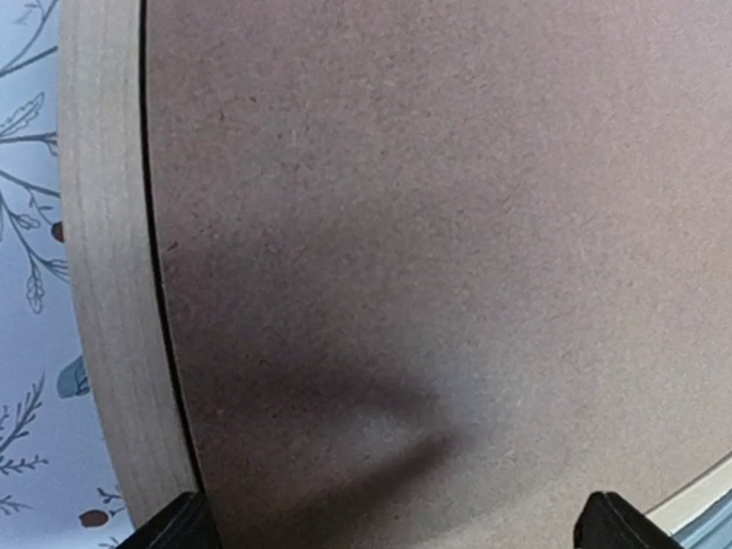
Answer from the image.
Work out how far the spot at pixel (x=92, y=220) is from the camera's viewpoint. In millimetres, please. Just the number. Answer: 87
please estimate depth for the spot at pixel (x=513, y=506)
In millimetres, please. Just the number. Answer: 130
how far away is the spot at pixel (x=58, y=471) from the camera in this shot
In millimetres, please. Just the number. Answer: 109
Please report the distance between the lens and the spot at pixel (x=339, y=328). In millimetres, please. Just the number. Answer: 107
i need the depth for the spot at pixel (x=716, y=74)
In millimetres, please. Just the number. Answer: 152
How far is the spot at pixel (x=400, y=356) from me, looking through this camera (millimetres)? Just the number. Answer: 113
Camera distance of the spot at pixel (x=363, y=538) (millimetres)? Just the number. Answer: 114
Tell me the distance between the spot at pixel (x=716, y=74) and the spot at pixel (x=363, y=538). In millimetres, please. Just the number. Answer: 207
